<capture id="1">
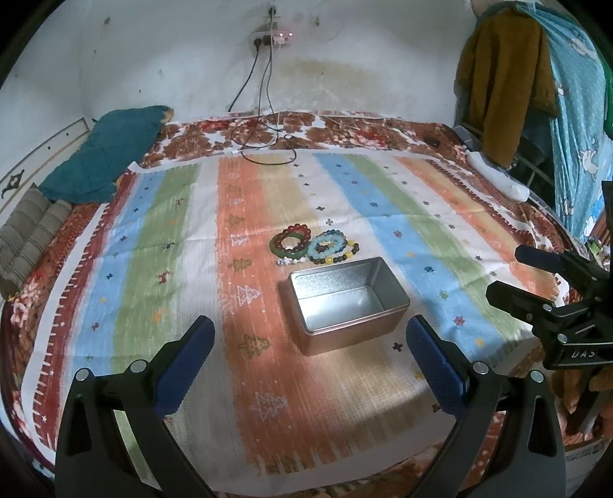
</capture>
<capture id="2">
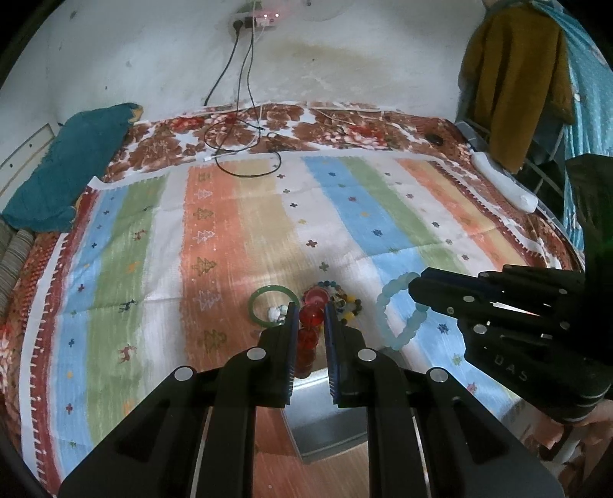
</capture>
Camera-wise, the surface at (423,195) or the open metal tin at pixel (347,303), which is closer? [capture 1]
open metal tin at pixel (347,303)
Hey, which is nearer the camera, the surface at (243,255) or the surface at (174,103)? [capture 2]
surface at (243,255)
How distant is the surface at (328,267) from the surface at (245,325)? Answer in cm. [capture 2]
16.2
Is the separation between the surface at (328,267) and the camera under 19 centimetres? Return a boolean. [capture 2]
false
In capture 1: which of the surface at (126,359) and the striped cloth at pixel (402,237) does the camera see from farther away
striped cloth at pixel (402,237)
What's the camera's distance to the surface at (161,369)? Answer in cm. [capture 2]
23.1
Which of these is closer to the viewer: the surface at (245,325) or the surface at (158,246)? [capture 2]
surface at (245,325)
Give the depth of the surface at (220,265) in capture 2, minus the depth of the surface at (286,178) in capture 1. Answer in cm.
-25.7
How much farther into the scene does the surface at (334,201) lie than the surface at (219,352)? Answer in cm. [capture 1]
29.1
